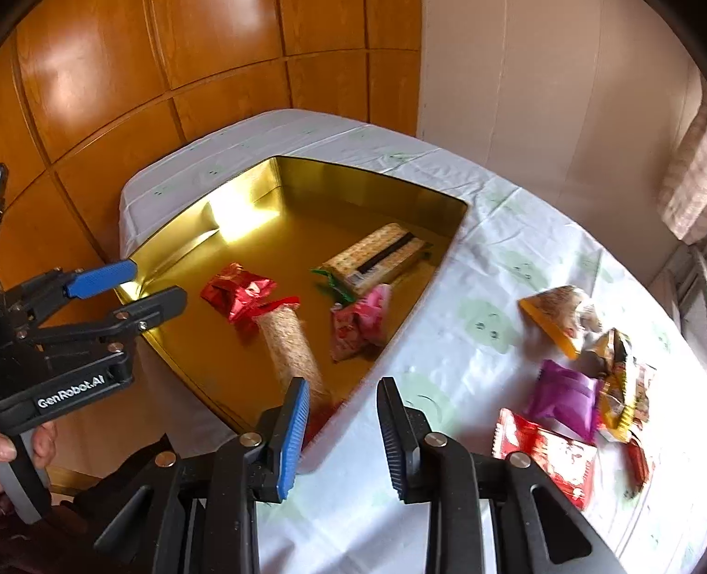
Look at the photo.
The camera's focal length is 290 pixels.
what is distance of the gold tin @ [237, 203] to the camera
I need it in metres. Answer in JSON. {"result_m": 0.343}
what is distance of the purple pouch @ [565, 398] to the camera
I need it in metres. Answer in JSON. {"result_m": 0.154}
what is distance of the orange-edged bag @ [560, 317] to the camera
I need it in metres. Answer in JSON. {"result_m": 0.206}
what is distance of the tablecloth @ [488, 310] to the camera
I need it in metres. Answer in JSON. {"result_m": 0.238}
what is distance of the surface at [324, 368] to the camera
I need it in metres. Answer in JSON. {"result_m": 0.209}
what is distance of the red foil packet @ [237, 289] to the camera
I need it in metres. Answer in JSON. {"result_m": 0.228}
